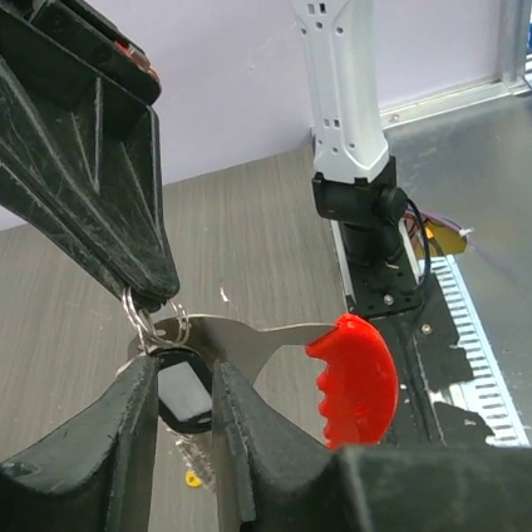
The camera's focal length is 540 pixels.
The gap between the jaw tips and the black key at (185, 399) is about 2.5 cm.
